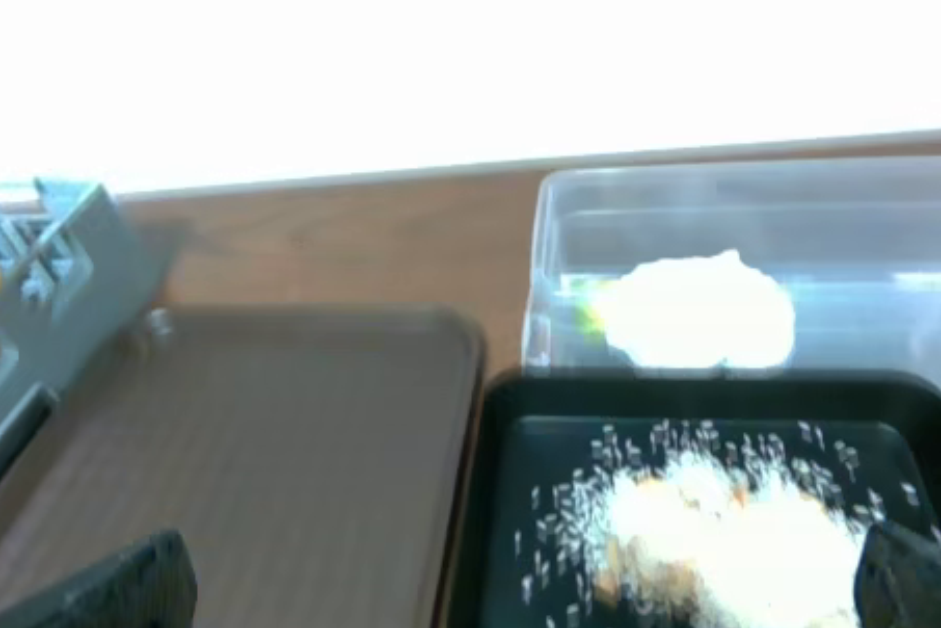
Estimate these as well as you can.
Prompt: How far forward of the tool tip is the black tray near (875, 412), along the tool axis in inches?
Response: 11.3

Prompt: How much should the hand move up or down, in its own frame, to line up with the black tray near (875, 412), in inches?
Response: down by 5.6

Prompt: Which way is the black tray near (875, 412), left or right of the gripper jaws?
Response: right

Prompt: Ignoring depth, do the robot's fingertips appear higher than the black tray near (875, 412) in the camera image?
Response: no

